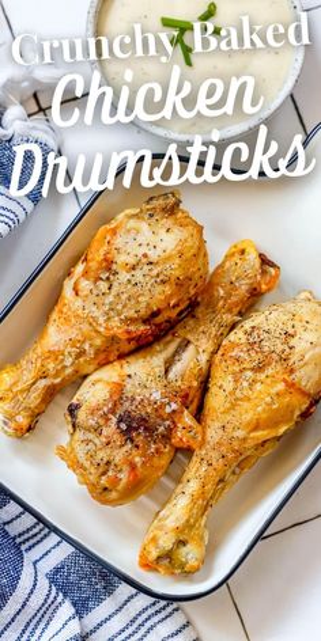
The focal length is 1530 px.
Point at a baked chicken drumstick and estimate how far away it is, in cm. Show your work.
Pixel: (158, 387)
Edge pixels: (87, 485), (259, 254)
Span in the image = √((259 - 87)² + (485 - 254)²) = 288 px
Real span ≈ 12.5 cm
Distance from the camera = focal length · real span / span in the image = 1530 · 12.5 / 288 = 66.4 cm
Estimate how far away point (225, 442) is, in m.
0.664
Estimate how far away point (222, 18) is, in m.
0.695
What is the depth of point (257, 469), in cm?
70.3
